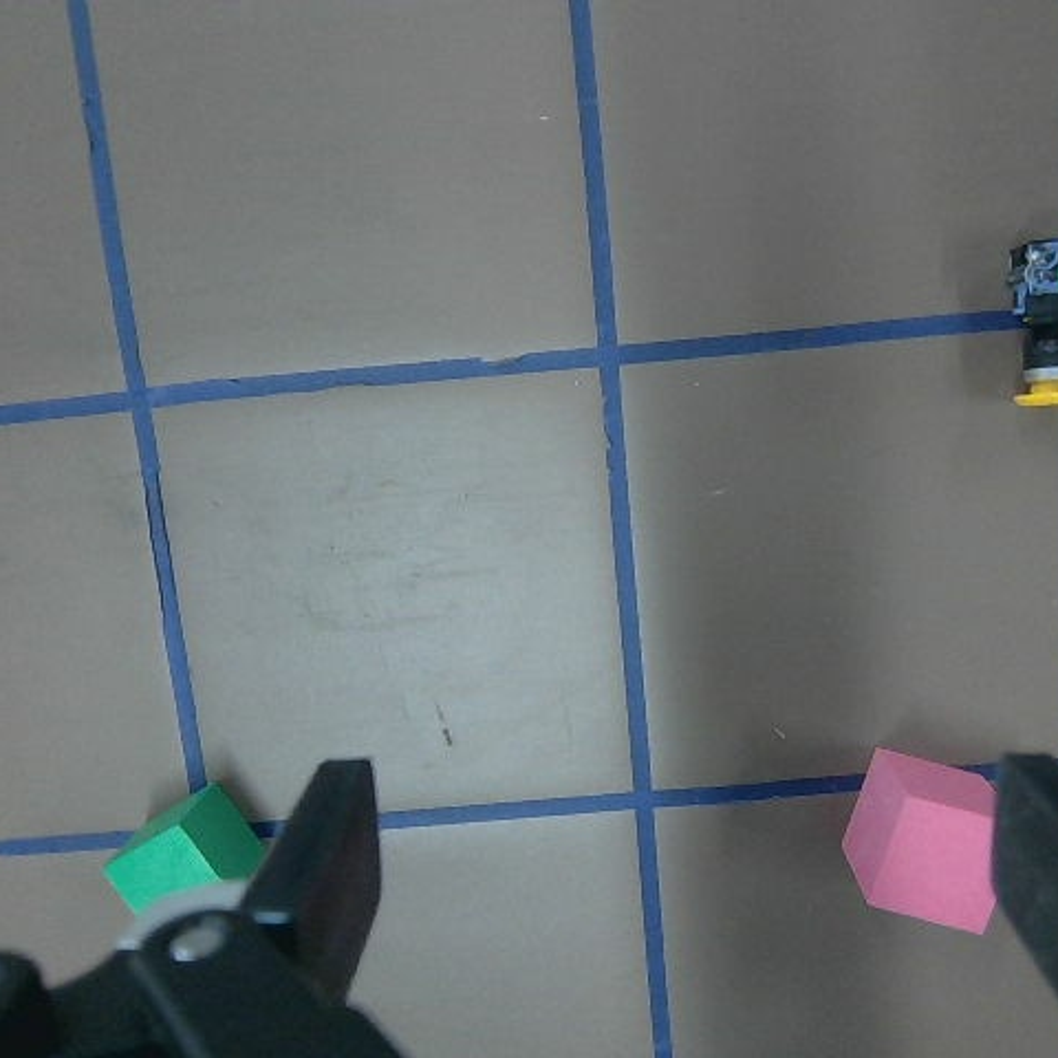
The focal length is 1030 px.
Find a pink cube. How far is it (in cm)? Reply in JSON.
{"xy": [918, 836], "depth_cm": 48.9}
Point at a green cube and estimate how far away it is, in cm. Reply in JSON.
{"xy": [199, 843], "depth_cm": 51.7}
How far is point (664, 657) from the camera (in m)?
0.542
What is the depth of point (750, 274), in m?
0.506
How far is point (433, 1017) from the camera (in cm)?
58.1
